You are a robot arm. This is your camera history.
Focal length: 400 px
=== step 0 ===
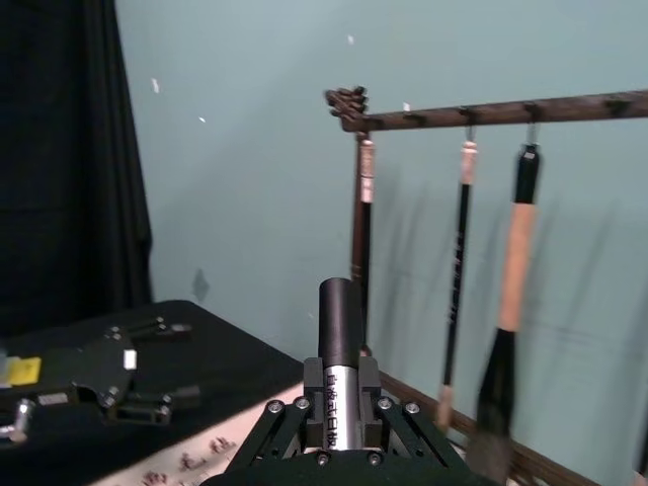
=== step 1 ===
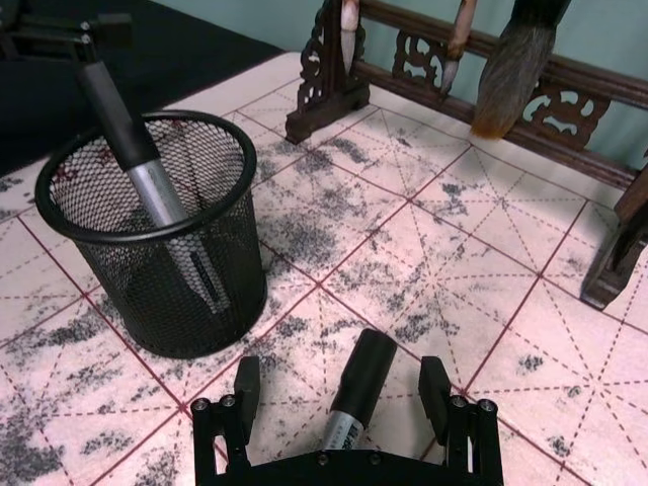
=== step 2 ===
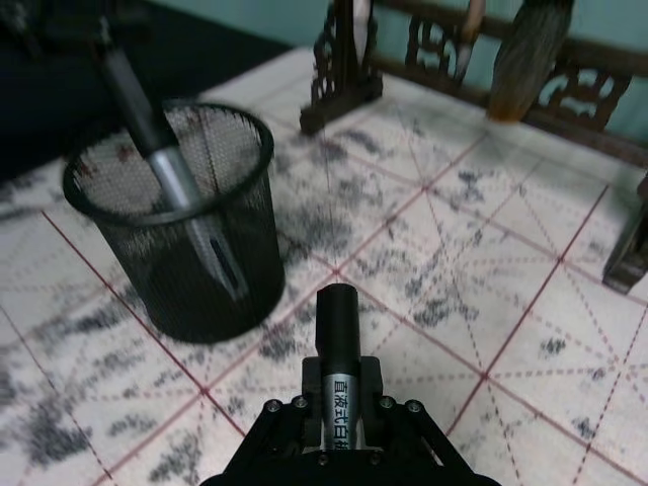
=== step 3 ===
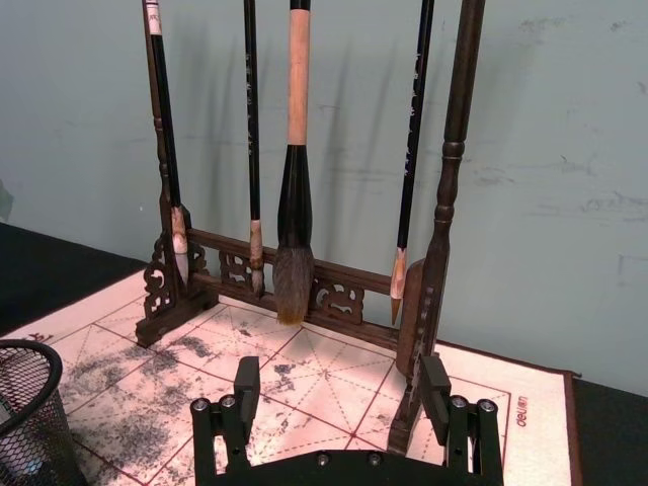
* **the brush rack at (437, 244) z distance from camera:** 26.1 centimeters
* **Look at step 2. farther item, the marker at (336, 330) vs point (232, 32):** Point (232, 32)
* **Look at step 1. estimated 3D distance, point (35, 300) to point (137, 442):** 11.4 centimeters
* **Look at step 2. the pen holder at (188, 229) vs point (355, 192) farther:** Point (355, 192)
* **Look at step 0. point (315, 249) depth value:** 56.8 centimeters
